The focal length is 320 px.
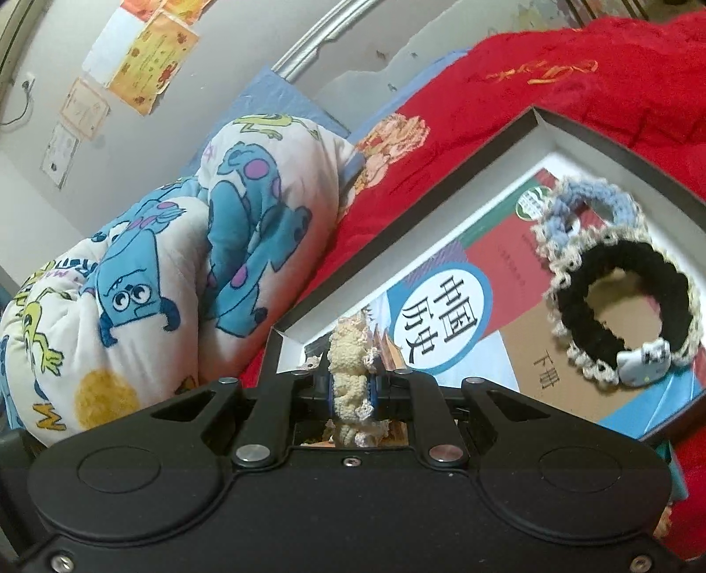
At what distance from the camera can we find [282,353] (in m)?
0.33

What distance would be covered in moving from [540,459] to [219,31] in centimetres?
132.9

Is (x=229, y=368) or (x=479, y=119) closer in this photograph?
(x=479, y=119)

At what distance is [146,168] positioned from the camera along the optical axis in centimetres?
110.1

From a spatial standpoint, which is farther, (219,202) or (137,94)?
(137,94)

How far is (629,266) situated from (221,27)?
1.30m

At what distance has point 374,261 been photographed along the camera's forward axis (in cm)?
28.1

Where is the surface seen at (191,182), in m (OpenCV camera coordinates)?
(-0.320, -0.190, 0.587)

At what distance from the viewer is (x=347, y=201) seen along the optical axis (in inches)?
21.24

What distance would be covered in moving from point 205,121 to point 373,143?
78.1cm

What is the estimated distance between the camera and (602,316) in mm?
117

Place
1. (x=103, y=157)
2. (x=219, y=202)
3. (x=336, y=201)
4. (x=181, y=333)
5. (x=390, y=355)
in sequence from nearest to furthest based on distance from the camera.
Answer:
(x=390, y=355) → (x=181, y=333) → (x=219, y=202) → (x=336, y=201) → (x=103, y=157)

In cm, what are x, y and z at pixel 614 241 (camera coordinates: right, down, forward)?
(10.8, -1.5, 10.2)

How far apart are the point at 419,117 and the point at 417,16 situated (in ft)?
2.49

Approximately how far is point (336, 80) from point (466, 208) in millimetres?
1002

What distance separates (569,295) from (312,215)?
14.30 inches

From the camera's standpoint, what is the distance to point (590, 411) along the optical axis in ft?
0.33

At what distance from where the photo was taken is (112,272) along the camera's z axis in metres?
0.36

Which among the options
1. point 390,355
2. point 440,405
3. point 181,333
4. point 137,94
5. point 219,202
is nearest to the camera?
point 440,405

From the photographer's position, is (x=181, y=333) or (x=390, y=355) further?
(x=181, y=333)

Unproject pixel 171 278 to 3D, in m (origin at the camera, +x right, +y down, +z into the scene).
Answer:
(-0.231, 0.002, 0.380)

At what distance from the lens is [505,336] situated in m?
0.16

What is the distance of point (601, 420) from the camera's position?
0.304ft
